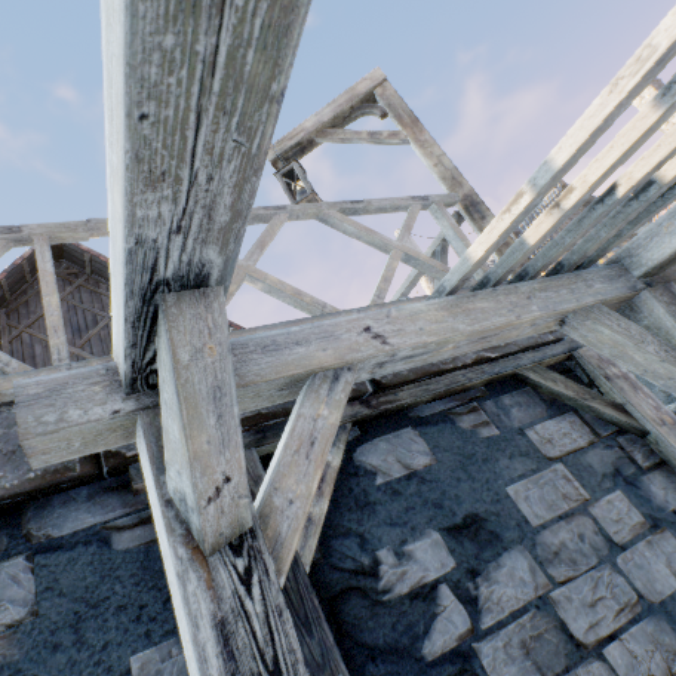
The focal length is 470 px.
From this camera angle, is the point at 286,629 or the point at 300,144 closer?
the point at 286,629

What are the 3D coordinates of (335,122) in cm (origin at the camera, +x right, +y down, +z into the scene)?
(-4, -236, 507)

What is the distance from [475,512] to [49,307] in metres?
2.47

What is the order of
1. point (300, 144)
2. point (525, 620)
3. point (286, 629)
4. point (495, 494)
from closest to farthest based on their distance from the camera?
point (286, 629)
point (525, 620)
point (495, 494)
point (300, 144)

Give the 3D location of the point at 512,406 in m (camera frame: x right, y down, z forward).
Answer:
(1.09, 0.43, 3.22)

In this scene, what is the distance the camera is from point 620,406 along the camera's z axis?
3.41 m

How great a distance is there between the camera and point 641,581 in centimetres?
266

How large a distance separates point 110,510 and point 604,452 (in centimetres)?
287

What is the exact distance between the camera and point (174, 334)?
112 cm

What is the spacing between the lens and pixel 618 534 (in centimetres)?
281

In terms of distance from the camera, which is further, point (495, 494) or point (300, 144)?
point (300, 144)

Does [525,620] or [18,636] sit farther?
[525,620]

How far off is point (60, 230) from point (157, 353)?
1.87 m

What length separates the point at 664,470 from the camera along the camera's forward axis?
3.23 metres

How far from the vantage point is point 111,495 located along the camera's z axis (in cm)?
211

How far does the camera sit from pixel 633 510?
295 cm

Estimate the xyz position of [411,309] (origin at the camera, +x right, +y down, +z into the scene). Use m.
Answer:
(0.31, -0.13, 2.10)

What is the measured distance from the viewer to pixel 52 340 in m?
2.24

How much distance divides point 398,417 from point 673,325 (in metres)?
1.54

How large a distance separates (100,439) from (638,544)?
2.80m

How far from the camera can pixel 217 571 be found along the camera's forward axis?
4.24 ft

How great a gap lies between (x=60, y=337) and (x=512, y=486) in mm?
2551

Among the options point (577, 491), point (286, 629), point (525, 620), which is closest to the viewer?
point (286, 629)
